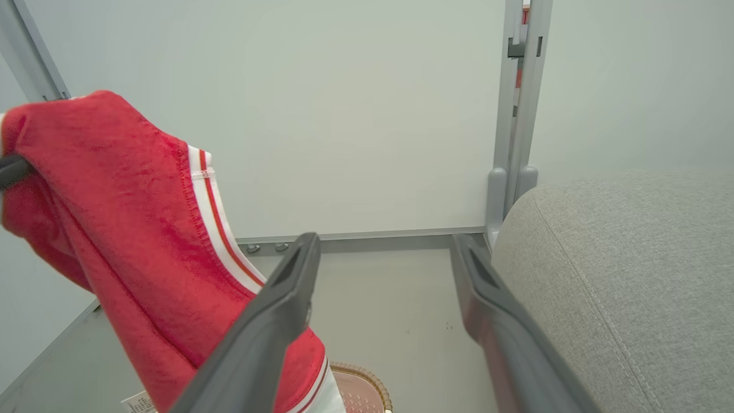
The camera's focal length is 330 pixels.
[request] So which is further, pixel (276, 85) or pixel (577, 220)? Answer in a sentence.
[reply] My answer is pixel (276, 85).
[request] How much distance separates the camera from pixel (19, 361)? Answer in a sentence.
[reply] The camera is 0.569 metres from pixel (19, 361).
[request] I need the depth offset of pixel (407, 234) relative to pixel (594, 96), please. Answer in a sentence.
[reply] Pixel (407, 234) is 0.210 metres farther back.
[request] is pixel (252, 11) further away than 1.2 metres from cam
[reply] No.
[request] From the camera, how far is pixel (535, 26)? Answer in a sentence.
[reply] That's 0.582 metres.
